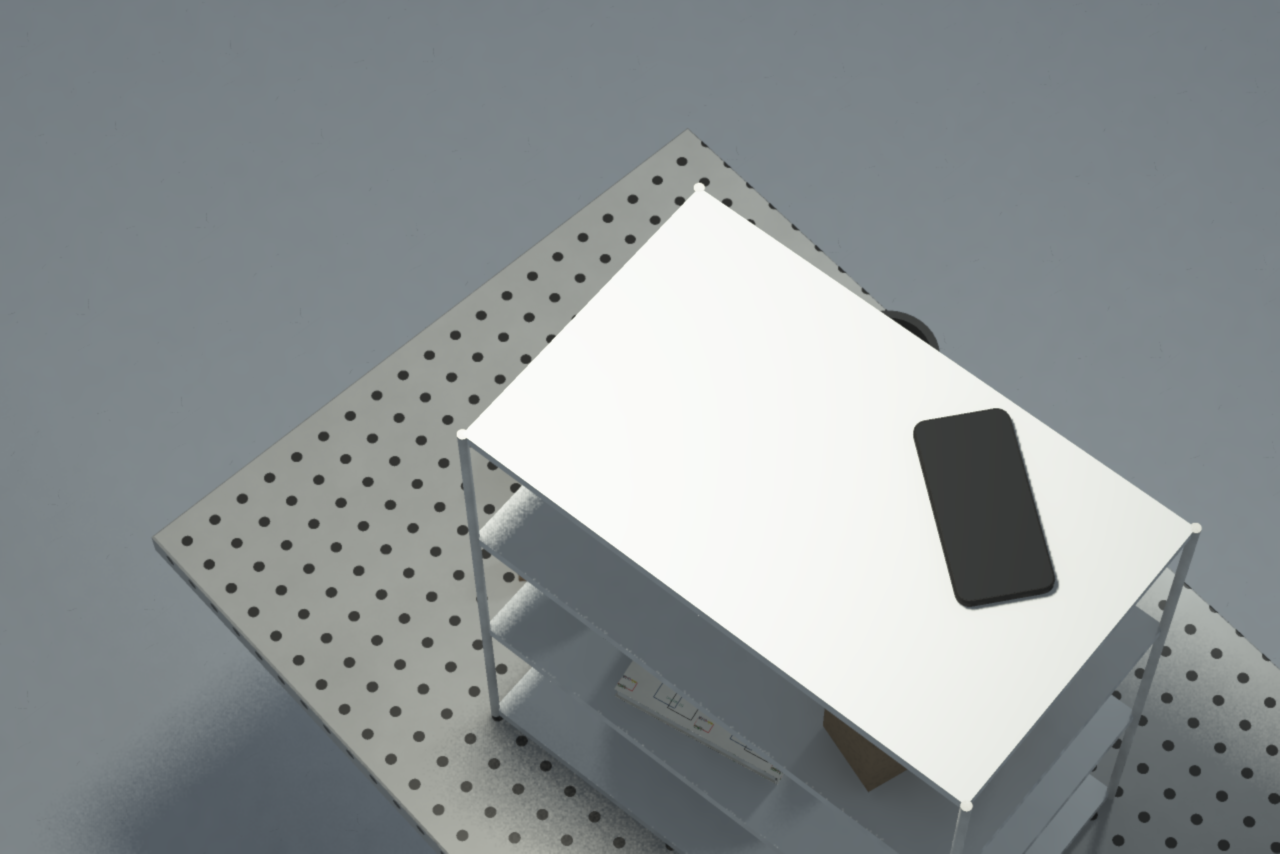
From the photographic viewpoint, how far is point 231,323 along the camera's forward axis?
401.4 centimetres

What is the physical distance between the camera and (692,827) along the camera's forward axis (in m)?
2.733

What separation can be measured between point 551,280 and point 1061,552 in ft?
2.744

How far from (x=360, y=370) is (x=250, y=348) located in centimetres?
14.2

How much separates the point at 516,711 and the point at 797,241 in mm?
547

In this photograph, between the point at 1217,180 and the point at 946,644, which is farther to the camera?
the point at 1217,180

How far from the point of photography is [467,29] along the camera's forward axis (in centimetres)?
422.4

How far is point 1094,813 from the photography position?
9.002 ft

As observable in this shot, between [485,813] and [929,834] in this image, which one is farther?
[485,813]

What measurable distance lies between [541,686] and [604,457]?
506 mm

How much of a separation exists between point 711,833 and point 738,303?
549mm

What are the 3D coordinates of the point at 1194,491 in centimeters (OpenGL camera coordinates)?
(67.1, -7.8, -389.1)

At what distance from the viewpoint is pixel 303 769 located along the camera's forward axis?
3728 mm

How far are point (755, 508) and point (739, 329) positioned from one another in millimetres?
149

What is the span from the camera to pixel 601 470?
2332mm

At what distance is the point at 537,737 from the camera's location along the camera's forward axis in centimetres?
277.4

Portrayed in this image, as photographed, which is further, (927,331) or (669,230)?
(927,331)

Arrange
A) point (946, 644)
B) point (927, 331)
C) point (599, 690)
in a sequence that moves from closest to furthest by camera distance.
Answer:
point (946, 644) → point (599, 690) → point (927, 331)

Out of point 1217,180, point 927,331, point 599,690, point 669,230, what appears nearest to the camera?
point 669,230

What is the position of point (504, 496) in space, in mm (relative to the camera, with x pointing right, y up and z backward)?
(-122, -63, -2898)

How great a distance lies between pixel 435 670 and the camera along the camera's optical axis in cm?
281.7

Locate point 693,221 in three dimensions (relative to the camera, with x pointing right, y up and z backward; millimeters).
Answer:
(41, 156, -2433)

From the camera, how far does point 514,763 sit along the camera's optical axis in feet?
9.102
